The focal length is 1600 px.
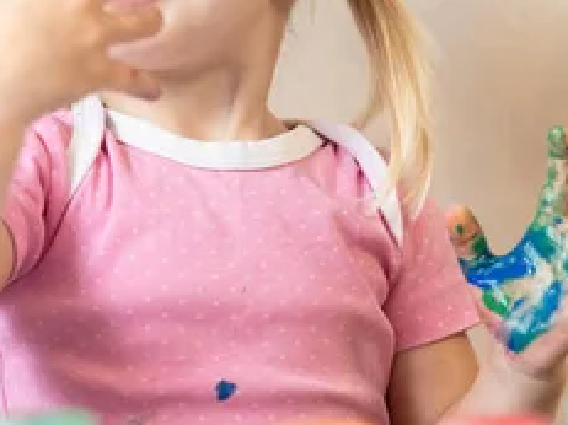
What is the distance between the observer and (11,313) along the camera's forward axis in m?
1.04

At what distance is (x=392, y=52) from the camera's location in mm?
1186

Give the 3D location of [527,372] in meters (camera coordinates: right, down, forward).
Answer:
(0.16, 0.11, 1.07)

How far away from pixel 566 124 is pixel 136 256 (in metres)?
0.41

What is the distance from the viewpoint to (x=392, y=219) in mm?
1141

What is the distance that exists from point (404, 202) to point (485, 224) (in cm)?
14

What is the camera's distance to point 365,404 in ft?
3.51

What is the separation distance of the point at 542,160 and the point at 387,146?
136 mm

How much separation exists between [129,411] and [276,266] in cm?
14

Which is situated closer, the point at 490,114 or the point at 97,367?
the point at 97,367

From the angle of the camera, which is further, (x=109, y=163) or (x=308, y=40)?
(x=308, y=40)

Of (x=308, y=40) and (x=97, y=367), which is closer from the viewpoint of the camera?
(x=97, y=367)

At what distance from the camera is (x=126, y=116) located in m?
1.11

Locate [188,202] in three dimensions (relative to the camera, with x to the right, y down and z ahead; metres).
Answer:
(-0.06, -0.01, 1.07)

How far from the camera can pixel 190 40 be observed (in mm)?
1077

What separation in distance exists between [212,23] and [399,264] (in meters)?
0.22

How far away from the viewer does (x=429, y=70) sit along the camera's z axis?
3.92ft

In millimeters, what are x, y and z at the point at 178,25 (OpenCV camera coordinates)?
(-70, -124, 1061)

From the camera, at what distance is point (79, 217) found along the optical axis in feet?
3.44

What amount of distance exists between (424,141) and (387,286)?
112 millimetres

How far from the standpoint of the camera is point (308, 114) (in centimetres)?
129
